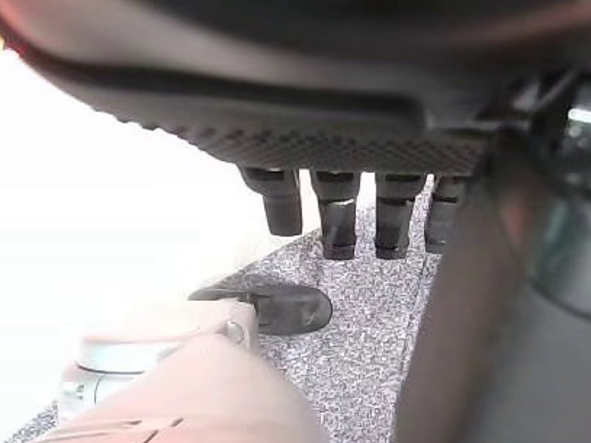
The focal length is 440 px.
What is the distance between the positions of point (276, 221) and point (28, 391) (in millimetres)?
553

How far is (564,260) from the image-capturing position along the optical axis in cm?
4.7

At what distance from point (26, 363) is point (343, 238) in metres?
0.557

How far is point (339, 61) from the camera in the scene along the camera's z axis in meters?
0.057

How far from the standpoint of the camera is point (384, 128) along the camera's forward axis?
6.6 centimetres

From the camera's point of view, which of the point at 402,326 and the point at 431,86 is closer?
the point at 431,86

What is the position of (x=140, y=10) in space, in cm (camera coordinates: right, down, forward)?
(-1.7, -2.3, 5.7)

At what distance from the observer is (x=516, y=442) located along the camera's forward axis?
5.3 centimetres

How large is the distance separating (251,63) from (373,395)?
0.594m

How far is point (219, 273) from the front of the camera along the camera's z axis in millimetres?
618

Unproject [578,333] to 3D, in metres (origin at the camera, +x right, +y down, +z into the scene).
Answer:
(0.033, 0.013, 0.047)

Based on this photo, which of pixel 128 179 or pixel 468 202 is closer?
pixel 468 202

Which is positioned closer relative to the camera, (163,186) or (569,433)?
(569,433)

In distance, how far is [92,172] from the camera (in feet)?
2.103

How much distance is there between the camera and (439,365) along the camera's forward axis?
0.063 meters

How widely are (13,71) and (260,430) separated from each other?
68.8cm

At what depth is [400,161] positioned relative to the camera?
0.080 m

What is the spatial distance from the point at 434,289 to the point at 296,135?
0.111 ft

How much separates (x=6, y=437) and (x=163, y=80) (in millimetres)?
671

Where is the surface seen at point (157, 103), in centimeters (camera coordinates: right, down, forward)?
(-1.9, -1.6, 6.8)

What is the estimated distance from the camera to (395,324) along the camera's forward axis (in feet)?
1.961
